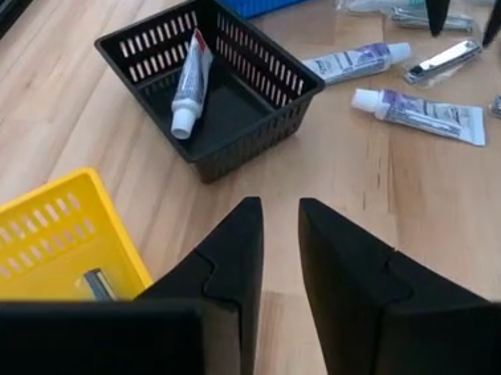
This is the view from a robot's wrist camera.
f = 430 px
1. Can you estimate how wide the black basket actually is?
114 millimetres
